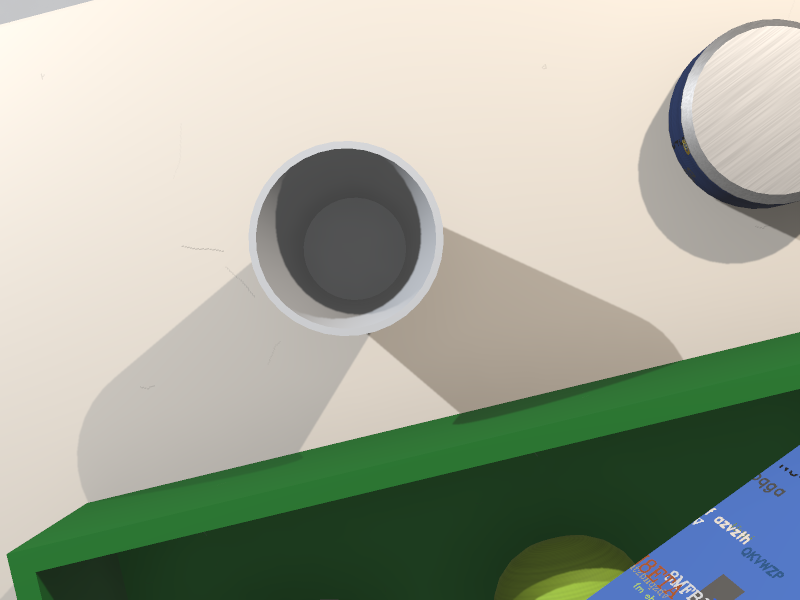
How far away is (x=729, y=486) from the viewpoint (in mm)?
585

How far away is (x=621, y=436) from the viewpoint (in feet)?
1.92

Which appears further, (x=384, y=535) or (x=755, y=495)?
(x=384, y=535)

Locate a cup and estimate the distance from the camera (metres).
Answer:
(346, 238), 0.584 metres

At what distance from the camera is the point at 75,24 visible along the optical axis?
58.9 centimetres

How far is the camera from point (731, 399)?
0.47 m

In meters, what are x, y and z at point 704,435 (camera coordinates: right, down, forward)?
(0.146, 0.065, 0.585)

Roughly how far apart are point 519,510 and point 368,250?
0.14 m

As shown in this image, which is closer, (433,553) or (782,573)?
(782,573)

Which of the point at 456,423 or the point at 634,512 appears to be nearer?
the point at 456,423

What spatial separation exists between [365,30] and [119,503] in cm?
25.1

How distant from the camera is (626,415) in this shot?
1.536 ft

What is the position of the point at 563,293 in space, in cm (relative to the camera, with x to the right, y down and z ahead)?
(7.9, -0.3, 58.8)

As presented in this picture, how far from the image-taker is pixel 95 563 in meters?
0.55

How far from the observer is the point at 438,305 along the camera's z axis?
588 millimetres

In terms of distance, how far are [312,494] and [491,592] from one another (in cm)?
15.5

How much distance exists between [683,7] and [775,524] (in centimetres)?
26.1

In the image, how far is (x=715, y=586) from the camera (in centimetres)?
44.7
